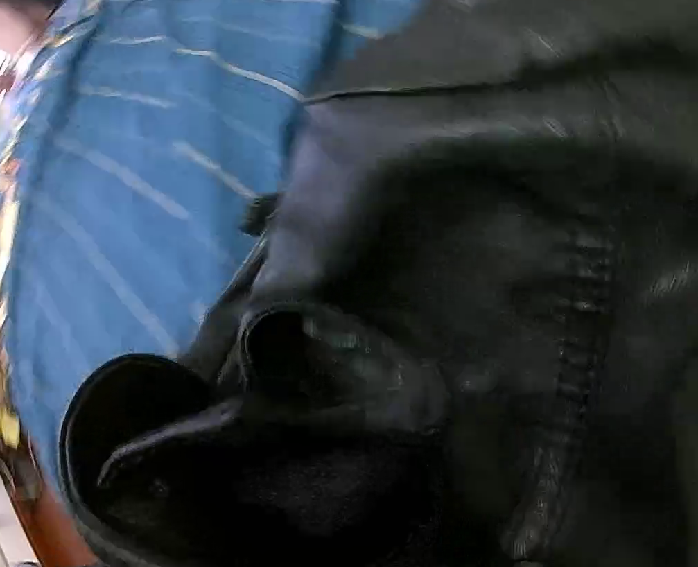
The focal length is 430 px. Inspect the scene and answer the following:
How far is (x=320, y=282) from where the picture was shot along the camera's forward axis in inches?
3.98

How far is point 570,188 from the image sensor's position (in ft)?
0.301

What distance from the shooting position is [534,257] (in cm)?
9.5

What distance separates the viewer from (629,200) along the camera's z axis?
8.6 centimetres

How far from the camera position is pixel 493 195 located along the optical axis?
0.100 meters

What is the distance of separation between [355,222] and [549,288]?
48 mm

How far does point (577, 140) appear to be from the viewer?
0.289ft

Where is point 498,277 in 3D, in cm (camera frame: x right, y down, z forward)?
(3.6, -0.2, 9.8)

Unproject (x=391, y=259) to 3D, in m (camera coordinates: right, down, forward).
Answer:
(0.011, -0.006, 0.108)

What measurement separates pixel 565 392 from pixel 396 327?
1.72 inches

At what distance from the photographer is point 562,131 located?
0.294 feet

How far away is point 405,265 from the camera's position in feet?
0.351

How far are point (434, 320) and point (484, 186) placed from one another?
0.035 metres

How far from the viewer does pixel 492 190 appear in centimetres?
10.0

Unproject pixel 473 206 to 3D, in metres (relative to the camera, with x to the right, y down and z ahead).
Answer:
(0.031, -0.019, 0.102)

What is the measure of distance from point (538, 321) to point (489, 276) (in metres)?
0.016
